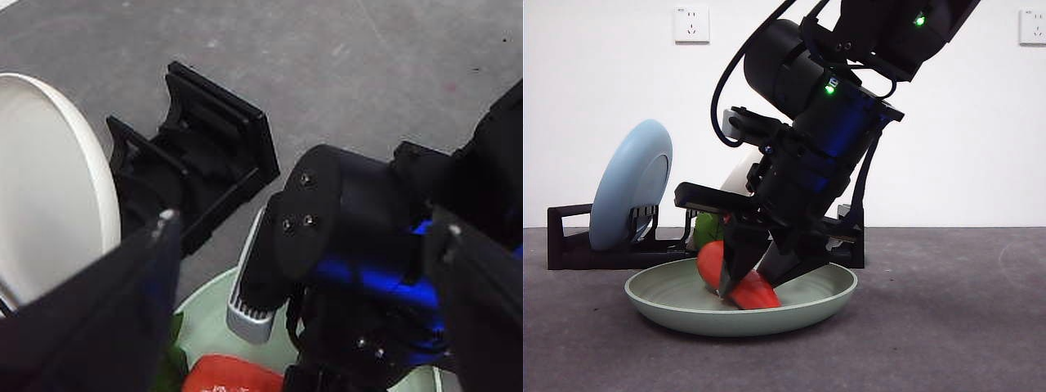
For alignment with the carrot at column 230, row 391, what lateral step should the arm take, in cm? left 4.4
For alignment with the cream-white plate at column 29, row 186, what lateral step should the arm take, in cm? left 20.9
Estimate the distance between the camera and the cream-white plate at column 29, row 186. In cm, please. Leave out the unit. 49.6
How much distance separates the camera from the carrot at column 230, row 391, in cm? Leave out the unit. 38.8
